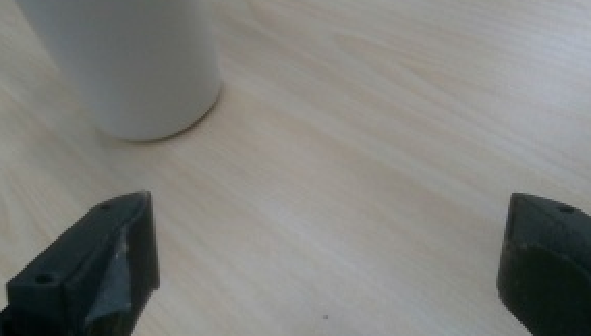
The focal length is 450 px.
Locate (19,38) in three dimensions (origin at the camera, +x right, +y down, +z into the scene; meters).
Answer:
(-0.184, -0.087, 0.298)

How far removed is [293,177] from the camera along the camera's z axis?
199 millimetres

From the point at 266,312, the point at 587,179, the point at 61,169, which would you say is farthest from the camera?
the point at 61,169

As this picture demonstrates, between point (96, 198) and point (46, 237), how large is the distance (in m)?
0.026

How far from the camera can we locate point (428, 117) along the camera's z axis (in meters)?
0.213

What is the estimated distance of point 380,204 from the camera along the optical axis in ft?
0.607

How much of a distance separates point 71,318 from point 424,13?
0.254 meters

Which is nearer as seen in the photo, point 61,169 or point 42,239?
point 42,239

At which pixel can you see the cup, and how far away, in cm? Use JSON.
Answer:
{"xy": [106, 23], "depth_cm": 17.0}

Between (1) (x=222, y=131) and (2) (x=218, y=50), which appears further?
(2) (x=218, y=50)

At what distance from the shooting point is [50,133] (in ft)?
0.768

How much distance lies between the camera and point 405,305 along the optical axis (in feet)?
0.514

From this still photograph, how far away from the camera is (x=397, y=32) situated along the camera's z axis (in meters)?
0.257

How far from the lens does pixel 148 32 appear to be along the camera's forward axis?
0.598ft

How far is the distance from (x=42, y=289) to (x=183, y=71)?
0.157 meters

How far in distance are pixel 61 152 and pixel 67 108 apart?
0.108 ft

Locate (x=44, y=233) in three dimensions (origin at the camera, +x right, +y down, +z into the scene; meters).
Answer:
(-0.110, 0.029, 0.193)

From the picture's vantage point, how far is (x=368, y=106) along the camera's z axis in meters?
0.222
